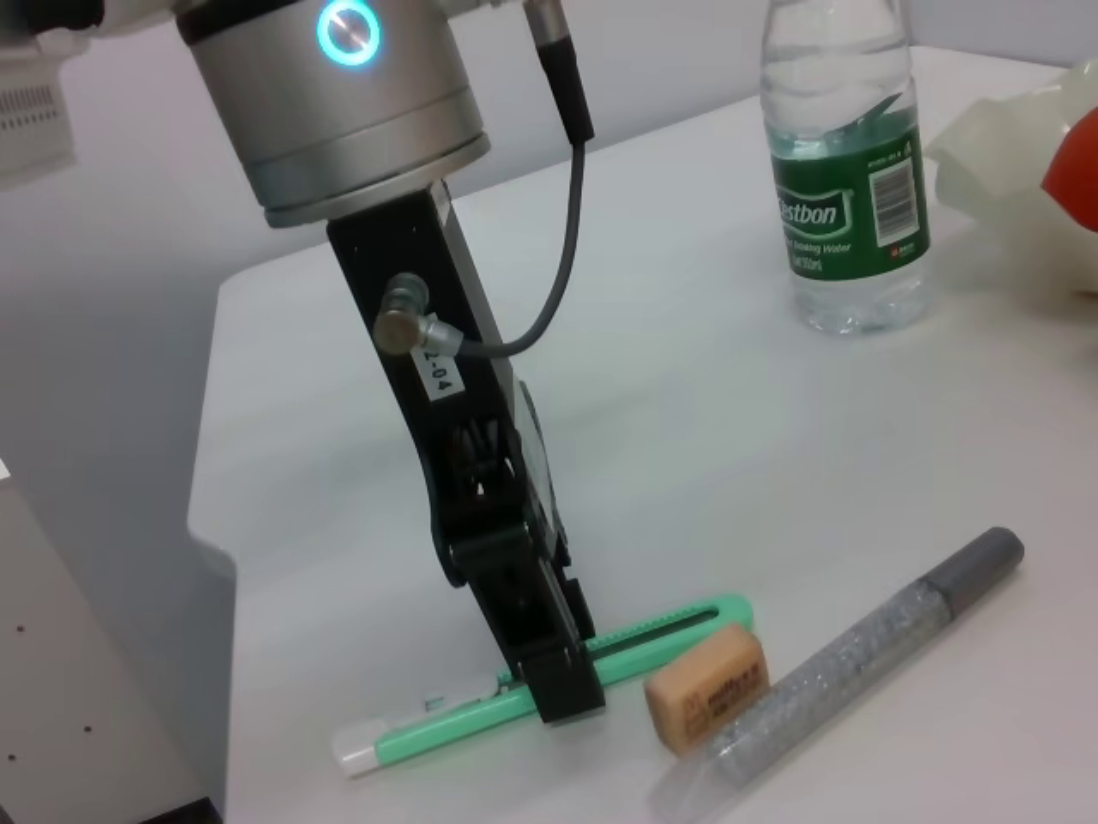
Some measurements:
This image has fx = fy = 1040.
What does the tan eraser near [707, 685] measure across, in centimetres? 2.1 centimetres
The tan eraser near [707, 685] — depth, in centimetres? 26.8 centimetres
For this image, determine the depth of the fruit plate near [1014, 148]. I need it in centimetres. 49.6 centimetres
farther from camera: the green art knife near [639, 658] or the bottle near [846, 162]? the bottle
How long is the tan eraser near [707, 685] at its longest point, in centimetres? 3.4 centimetres
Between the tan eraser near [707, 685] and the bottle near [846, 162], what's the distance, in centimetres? 23.7 centimetres
